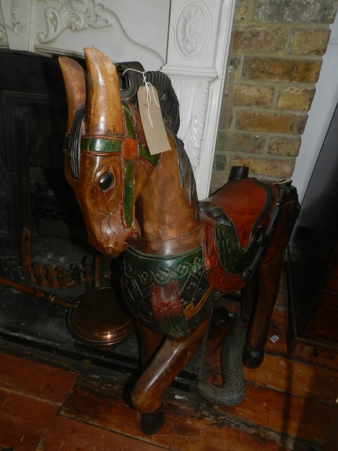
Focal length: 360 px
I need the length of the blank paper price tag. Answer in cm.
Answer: 12.2 centimeters.
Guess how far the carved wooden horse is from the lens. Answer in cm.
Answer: 71.7 centimeters.
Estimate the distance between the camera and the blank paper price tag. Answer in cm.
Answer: 63.7 centimeters.
